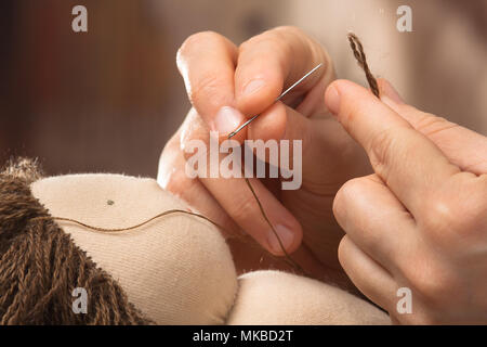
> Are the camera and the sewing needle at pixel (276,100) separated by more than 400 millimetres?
no
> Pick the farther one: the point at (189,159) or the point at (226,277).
the point at (189,159)
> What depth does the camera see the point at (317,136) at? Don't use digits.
two hundred seventy-six millimetres
